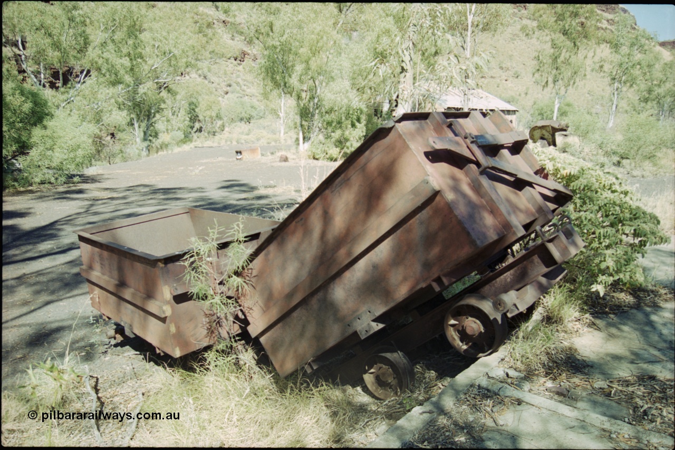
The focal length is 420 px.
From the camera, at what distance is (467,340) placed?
10.7 ft

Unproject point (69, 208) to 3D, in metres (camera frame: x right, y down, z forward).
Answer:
(-7.53, -0.47, 11.80)

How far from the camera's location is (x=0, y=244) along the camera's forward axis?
160 inches

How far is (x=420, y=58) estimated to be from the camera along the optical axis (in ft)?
38.6

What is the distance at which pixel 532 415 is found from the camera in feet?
9.20

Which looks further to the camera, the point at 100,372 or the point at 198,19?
the point at 198,19

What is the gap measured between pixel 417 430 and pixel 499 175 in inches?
77.8

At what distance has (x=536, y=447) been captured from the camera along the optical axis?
8.19 ft

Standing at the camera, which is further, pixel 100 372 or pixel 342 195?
pixel 100 372

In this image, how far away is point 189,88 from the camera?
43594 millimetres

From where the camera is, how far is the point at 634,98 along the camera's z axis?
36844mm

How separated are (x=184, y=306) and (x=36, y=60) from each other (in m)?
19.7

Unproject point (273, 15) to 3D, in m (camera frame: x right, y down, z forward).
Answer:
(-3.74, -12.34, 24.70)

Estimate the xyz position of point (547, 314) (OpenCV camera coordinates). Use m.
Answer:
(2.15, 0.91, 4.30)

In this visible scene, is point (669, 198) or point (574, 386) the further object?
point (669, 198)

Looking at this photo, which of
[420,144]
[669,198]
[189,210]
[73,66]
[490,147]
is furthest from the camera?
[73,66]

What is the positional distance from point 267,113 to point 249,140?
1953 cm

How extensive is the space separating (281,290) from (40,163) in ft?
48.3

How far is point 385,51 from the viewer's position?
652 inches

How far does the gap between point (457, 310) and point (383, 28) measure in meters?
18.2

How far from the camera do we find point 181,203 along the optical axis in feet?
40.2

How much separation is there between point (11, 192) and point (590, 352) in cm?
1643

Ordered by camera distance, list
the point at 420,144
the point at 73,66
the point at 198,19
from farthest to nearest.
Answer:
1. the point at 198,19
2. the point at 73,66
3. the point at 420,144
